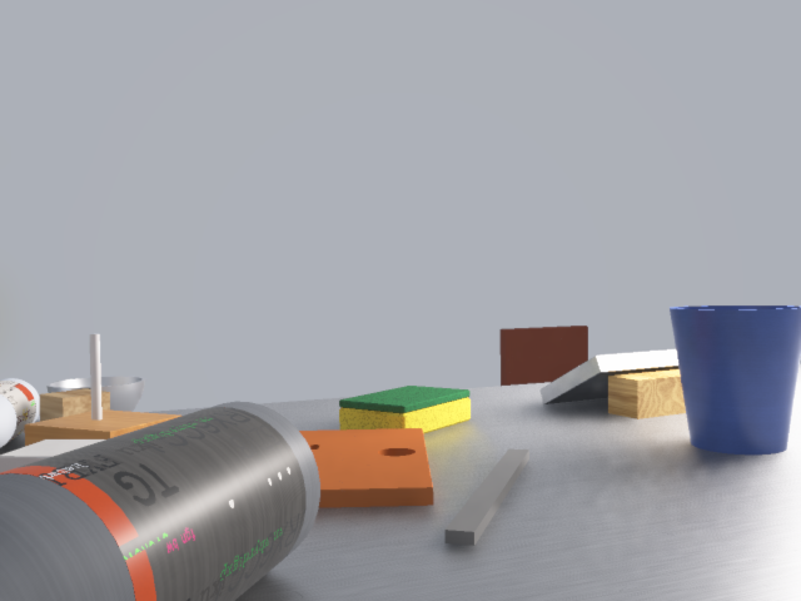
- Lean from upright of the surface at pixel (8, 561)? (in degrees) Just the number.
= 42
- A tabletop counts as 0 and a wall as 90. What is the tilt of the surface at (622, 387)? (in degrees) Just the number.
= 90
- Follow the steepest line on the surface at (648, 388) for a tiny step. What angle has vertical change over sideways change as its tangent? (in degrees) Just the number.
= 90
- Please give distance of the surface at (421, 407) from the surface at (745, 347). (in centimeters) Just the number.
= 23.1
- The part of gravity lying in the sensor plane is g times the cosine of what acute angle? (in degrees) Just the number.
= 1
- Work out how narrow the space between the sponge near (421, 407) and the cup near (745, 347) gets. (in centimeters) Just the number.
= 17.3
